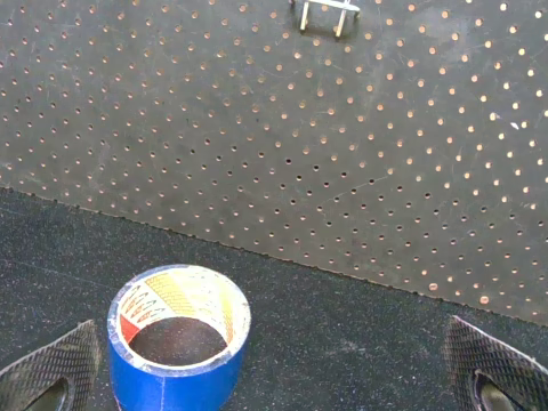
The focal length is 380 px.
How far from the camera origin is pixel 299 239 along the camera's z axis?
0.368 metres

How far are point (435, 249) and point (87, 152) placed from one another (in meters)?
0.349

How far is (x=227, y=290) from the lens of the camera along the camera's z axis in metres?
0.261

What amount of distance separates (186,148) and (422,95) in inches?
8.27

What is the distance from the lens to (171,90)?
1.084ft

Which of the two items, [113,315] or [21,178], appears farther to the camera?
[21,178]

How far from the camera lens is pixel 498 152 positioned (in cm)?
30.6

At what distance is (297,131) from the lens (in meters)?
0.327

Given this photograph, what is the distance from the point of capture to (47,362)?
7.5 centimetres

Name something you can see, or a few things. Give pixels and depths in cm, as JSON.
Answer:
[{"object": "double hook", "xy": [339, 23], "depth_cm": 28.3}]

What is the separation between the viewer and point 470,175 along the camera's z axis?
0.317 metres

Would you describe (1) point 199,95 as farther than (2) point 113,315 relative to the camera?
Yes

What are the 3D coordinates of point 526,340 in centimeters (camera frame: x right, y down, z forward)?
(23.3, 12.5, 34.2)

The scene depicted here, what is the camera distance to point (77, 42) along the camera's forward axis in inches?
12.87

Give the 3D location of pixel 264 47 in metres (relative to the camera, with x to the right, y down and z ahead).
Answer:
(-0.008, -0.128, 0.304)

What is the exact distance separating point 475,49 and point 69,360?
12.47 inches

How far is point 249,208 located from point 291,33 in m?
0.159

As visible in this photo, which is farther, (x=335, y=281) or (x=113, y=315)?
(x=335, y=281)
